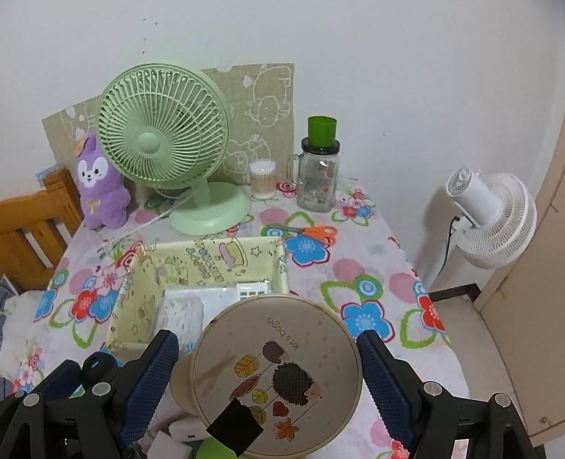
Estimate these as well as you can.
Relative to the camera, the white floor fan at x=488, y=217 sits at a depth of 56 centimeters.
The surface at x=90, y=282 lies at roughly 40 centimeters from the camera.
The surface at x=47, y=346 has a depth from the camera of 29 centimeters.
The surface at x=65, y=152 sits 49 centimeters from the camera.
